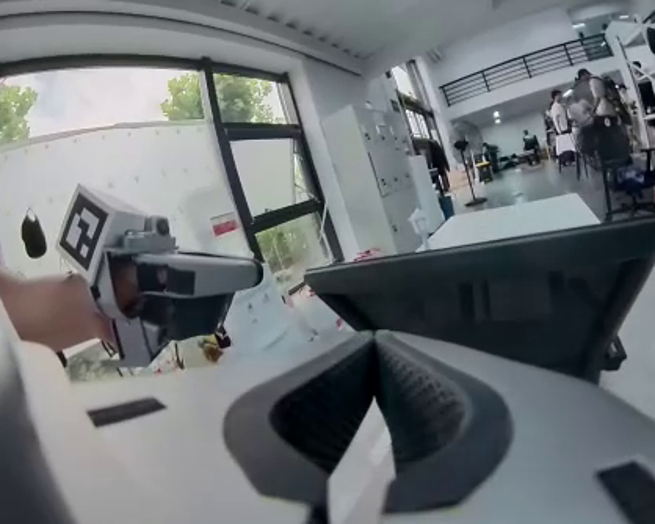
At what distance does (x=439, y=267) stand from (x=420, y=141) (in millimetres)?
4262

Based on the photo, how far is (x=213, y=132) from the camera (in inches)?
67.28

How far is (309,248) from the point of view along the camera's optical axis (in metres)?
2.604

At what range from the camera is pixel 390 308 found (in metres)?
0.342

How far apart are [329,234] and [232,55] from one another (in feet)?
6.725

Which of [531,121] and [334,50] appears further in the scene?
[531,121]

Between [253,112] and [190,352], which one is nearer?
[190,352]

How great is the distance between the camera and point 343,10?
1558mm

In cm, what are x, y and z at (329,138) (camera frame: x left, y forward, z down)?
(0.7, 212.1, -119.7)

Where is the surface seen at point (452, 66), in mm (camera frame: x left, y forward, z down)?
(-2514, 3425, -4058)

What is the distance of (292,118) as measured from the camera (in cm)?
229.1

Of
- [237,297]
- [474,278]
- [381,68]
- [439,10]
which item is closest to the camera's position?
[474,278]

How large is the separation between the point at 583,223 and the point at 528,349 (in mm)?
633

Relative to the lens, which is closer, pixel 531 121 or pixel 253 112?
pixel 253 112

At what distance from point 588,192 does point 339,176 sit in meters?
3.188

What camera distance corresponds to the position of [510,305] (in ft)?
0.769

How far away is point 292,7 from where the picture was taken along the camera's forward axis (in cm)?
142.6

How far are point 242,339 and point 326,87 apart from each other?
8.459 feet

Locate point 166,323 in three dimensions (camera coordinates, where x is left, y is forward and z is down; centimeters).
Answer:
(14.9, 20.9, 6.1)

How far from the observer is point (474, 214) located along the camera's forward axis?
1.145 metres

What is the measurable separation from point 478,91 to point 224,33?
470.0 centimetres

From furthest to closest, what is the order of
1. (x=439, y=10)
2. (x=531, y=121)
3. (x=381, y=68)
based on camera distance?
(x=531, y=121) → (x=381, y=68) → (x=439, y=10)

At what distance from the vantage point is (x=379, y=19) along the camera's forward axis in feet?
5.714
